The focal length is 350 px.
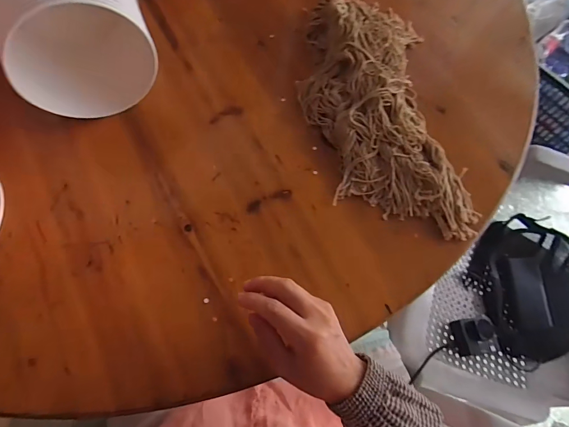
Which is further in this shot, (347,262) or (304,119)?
(304,119)

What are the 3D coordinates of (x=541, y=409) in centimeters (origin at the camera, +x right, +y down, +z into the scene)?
(50.5, 38.7, 71.4)

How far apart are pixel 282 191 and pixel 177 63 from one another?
0.859ft

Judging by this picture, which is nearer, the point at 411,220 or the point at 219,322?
the point at 219,322

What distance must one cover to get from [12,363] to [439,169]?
53.9cm

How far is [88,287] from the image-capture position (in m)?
0.39

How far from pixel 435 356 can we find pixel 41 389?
2.222ft

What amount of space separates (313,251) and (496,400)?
595 mm

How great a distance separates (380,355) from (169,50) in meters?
0.64

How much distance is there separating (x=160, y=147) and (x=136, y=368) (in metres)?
0.28

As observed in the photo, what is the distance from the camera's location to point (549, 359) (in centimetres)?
76.4

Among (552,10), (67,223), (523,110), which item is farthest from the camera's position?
(552,10)

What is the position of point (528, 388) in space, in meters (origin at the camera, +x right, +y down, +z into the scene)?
(0.492, 0.352, 0.729)

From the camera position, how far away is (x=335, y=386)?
1.006 feet

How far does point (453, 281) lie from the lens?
0.81 meters

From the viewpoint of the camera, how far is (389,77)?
0.48m

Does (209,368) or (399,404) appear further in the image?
(209,368)

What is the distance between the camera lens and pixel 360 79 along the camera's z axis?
485 millimetres

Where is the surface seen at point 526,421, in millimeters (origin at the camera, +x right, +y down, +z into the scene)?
(484, 417, 725)

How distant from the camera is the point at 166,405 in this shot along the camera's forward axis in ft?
1.15

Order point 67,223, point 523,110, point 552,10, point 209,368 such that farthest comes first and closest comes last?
point 552,10 > point 523,110 > point 67,223 > point 209,368

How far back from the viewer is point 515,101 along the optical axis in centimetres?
55.8

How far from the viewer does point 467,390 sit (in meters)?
0.72
